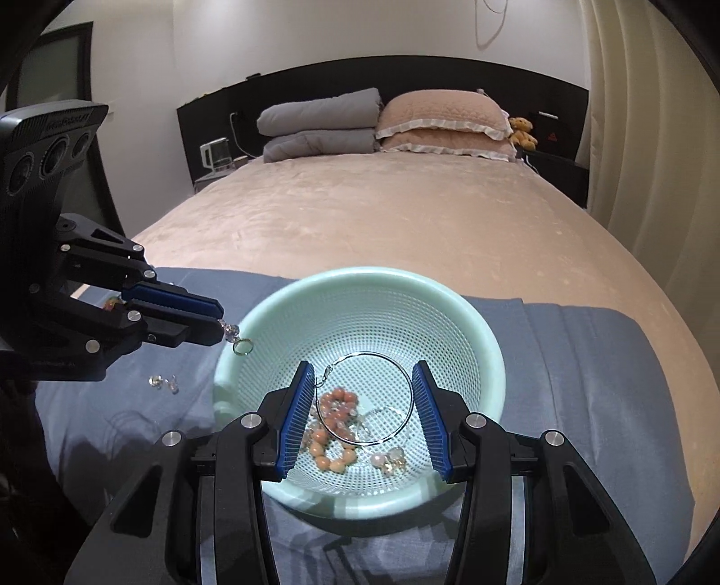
From the lens, the mint-green perforated basket located at (x=444, y=301) is about 218 millimetres away.
Measured from the camera, the blue cloth located at (x=585, y=360) is 225 millimetres away.
The straight-line distance between the blue cloth located at (x=585, y=360) and the mint-green perforated basket located at (x=444, y=301) is 194 millimetres.
From the viewpoint of this photo, the surface at (x=367, y=513) is 109 millimetres away.
